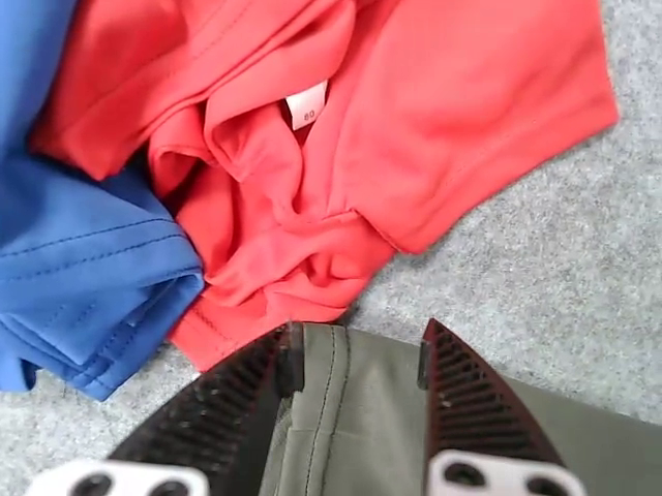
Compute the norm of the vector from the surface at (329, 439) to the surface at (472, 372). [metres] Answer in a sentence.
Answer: The straight-line distance between the surface at (329, 439) and the surface at (472, 372) is 0.093 m.
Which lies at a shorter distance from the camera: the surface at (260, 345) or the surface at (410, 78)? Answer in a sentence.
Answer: In the comparison between the surface at (260, 345) and the surface at (410, 78), the closer to the camera is the surface at (260, 345).
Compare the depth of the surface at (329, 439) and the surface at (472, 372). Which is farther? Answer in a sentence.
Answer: Given the surface at (329, 439) and the surface at (472, 372), the farther one from the lens is the surface at (329, 439).
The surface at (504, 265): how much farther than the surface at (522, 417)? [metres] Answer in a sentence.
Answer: How much farther the surface at (504, 265) is than the surface at (522, 417) from the camera: 0.097 m.
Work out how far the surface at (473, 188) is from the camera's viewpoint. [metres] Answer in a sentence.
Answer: The surface at (473, 188) lies at roughly 0.182 m from the camera.
